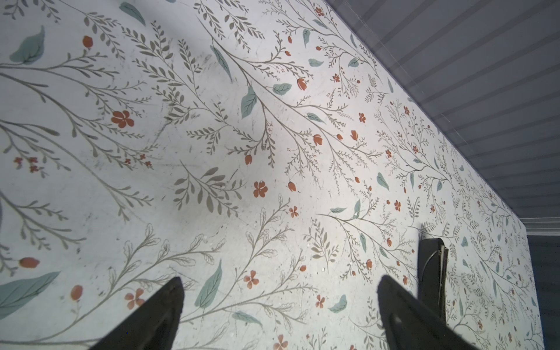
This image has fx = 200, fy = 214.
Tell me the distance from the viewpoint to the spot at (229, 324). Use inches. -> 6.5
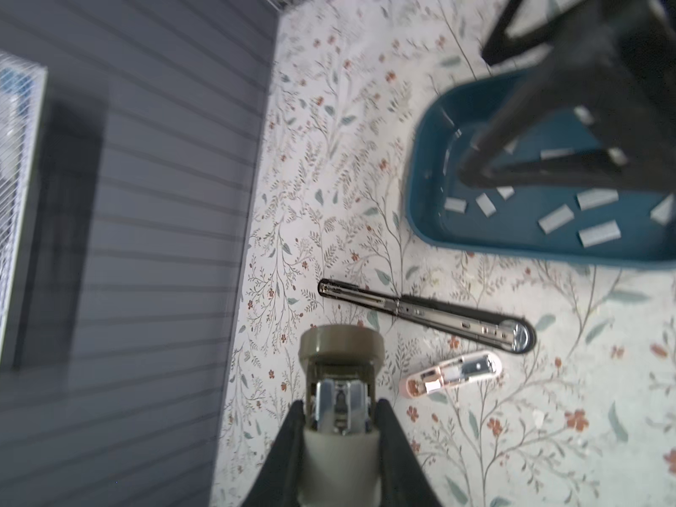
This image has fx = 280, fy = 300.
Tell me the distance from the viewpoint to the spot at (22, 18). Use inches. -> 15.5
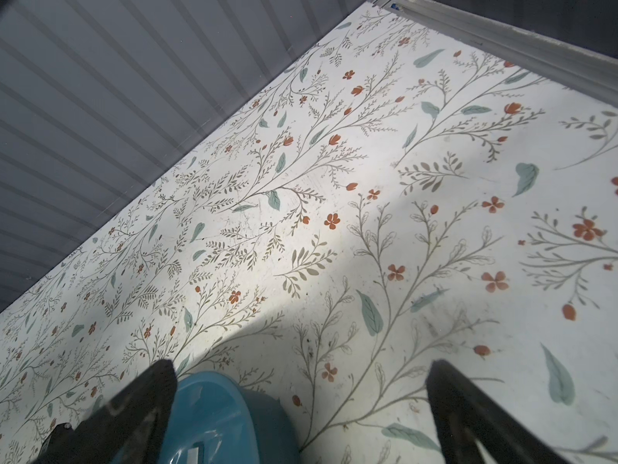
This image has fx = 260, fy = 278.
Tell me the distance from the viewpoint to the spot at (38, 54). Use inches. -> 14.4
